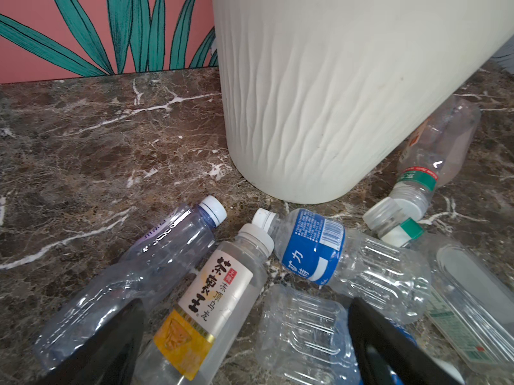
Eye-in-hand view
> If we keep only the pixel columns to the left of the tea bottle near <212, 300>'s center, is the blue-labelled bottle near <343, 256>'s center kept? Return JSON.
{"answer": "no"}
> Suppose the blue-labelled bottle near <343, 256> gets carried past the tea bottle near <212, 300> to its far side. Would it go left or right across the image? Return JSON.
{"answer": "left"}
